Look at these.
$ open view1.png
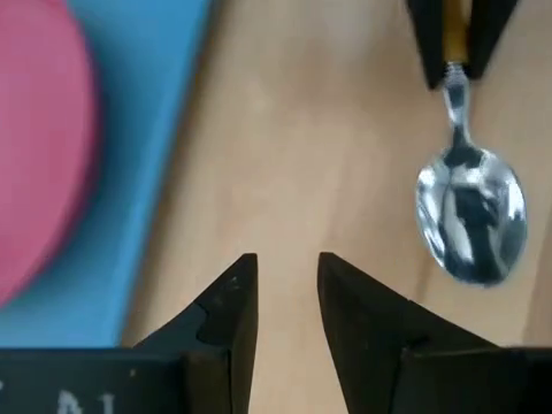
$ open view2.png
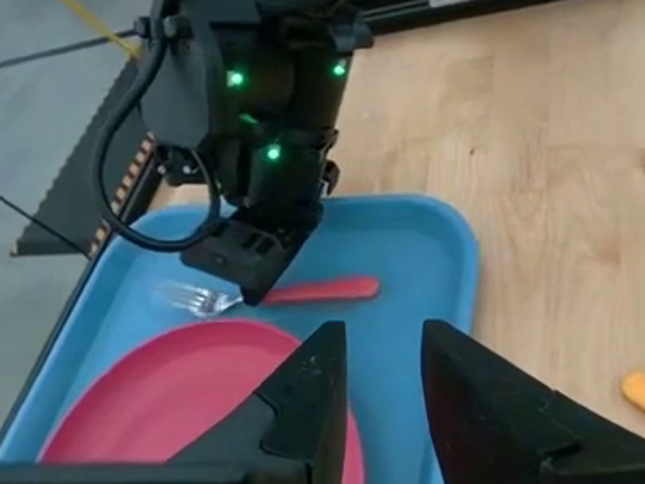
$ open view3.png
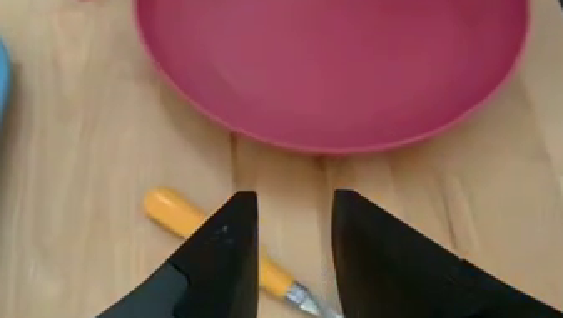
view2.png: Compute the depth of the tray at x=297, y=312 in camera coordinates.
That's 429 millimetres.
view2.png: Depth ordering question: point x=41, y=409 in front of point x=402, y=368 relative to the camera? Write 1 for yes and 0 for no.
0
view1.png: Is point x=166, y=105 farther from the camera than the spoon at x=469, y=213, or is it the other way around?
Point x=166, y=105 is further.
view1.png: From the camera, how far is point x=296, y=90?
It's 208 millimetres away.
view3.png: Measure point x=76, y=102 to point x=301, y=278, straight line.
About 178 millimetres apart.
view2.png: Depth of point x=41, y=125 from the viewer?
It's roughly 2895 millimetres from the lens.
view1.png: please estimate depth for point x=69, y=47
Maybe 232 millimetres.
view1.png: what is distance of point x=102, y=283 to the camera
That's 224 millimetres.
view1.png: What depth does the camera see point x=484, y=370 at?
The depth is 42 millimetres.
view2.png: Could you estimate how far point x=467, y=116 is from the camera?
485 millimetres.
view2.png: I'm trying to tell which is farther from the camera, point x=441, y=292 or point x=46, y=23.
Point x=46, y=23 is more distant.
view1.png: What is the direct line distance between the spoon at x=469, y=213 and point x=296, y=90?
I'd say 111 millimetres.
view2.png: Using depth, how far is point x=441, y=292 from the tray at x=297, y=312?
That's roughly 113 millimetres.
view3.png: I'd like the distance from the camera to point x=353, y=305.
It's about 94 millimetres away.
